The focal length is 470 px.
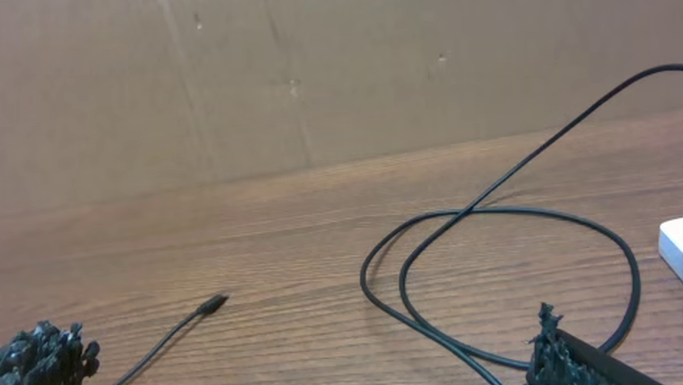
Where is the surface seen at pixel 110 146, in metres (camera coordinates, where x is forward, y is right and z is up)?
(0.694, -0.357, 0.071)

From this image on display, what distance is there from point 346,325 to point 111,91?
19.88 inches

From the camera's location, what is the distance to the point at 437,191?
522 millimetres

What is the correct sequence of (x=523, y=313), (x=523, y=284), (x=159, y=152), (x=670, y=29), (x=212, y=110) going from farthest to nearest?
(x=159, y=152)
(x=212, y=110)
(x=670, y=29)
(x=523, y=284)
(x=523, y=313)

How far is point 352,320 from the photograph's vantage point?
37.3 cm

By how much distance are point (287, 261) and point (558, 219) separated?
9.95 inches

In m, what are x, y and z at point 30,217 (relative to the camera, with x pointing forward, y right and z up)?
(0.760, -0.530, -0.042)

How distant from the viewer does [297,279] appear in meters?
0.44

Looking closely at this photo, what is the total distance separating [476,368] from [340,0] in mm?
433

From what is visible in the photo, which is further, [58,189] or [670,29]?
[58,189]

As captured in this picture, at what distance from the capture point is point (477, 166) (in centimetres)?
54.8

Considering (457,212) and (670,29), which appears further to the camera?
(670,29)

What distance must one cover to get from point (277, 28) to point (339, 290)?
1.145 ft

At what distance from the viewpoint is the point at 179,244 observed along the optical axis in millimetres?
552

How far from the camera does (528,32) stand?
1.790ft

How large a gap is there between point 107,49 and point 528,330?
2.014 feet

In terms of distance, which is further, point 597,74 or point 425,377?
point 597,74

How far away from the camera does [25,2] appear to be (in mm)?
605

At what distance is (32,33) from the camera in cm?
62.7

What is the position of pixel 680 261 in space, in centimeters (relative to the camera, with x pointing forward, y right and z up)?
(31.7, 21.9, -4.5)

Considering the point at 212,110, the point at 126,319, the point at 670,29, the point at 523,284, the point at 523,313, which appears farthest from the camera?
the point at 212,110

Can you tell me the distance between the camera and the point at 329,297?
40.4 centimetres

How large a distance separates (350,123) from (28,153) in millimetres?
533
